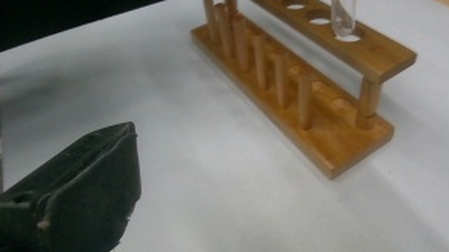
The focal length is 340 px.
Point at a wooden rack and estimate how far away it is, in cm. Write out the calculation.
Location: (331, 123)
Edges: (263, 111), (322, 3)
Apparent size = √((322 - 263)² + (111 - 3)²) = 123 px
Physical size ≈ 10.2 cm
Distance from the camera = focal length × physical size / apparent size = 340 × 10.2 / 123 = 28.2 cm
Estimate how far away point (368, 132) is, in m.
0.262
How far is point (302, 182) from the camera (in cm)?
25.2
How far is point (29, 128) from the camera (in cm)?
31.2
